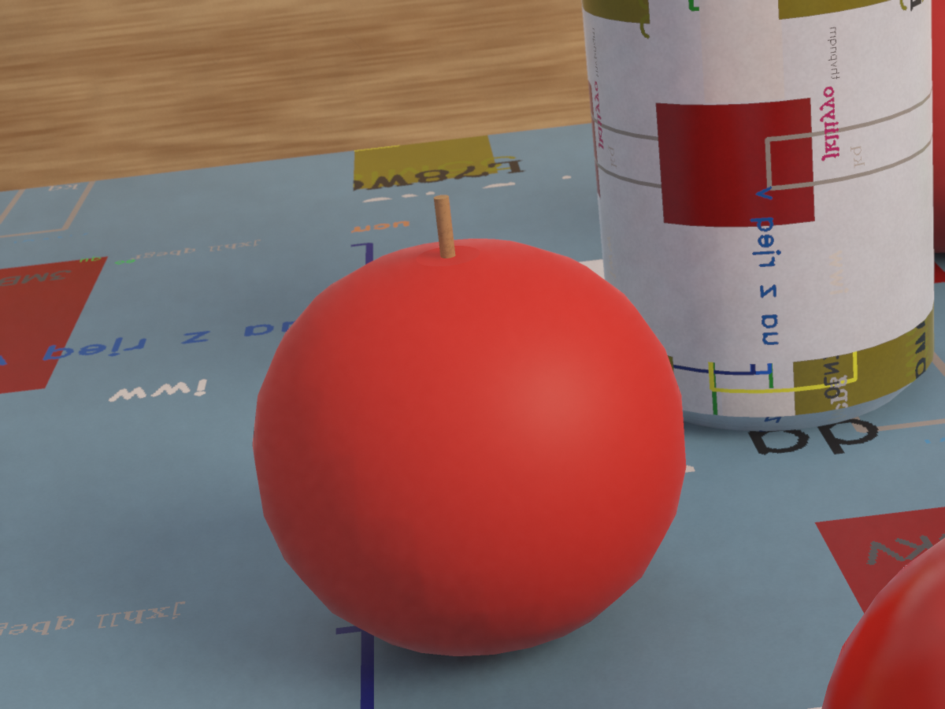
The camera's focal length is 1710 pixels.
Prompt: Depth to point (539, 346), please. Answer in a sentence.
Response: The depth at point (539, 346) is 267 mm.

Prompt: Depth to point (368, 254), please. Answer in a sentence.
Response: The depth at point (368, 254) is 523 mm.

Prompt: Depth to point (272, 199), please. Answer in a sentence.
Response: The depth at point (272, 199) is 594 mm.

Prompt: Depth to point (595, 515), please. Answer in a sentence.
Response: The depth at point (595, 515) is 267 mm.

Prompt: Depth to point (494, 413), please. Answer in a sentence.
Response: The depth at point (494, 413) is 261 mm.

